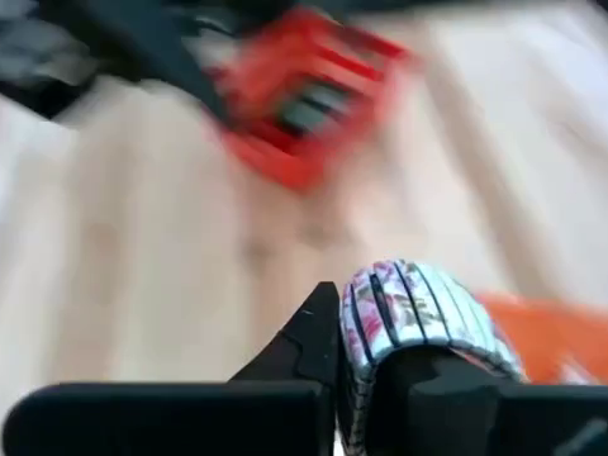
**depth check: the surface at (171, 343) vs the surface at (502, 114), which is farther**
The more distant is the surface at (502, 114).

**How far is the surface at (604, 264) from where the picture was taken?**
The camera is 27.9 centimetres from the surface at (604, 264).

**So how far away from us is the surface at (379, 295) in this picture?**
That's 8.3 centimetres.

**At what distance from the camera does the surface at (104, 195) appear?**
Somewhere near 35.0 centimetres.

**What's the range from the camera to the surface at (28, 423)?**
That's 3.5 centimetres.

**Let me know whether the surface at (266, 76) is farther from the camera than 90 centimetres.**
No.

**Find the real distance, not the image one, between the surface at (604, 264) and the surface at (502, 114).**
It's about 16.0 centimetres.

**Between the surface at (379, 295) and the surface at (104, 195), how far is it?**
That's roughly 32.8 centimetres.

